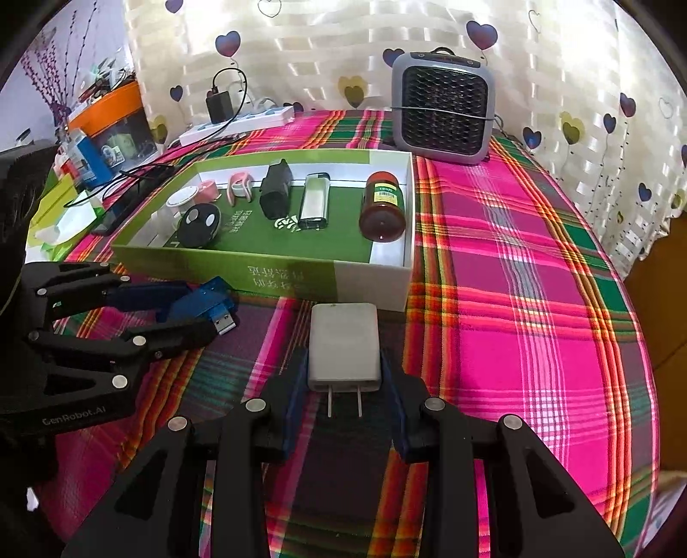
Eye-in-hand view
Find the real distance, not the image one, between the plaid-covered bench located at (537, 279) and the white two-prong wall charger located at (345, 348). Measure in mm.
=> 148 mm
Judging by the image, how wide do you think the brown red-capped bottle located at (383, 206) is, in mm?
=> 27 mm
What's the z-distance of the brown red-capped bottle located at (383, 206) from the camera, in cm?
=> 15.8 cm
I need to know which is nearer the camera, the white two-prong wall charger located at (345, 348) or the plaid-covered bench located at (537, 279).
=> The white two-prong wall charger
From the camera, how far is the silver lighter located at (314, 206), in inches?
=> 7.8 in
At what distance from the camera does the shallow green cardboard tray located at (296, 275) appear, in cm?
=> 13.7 cm
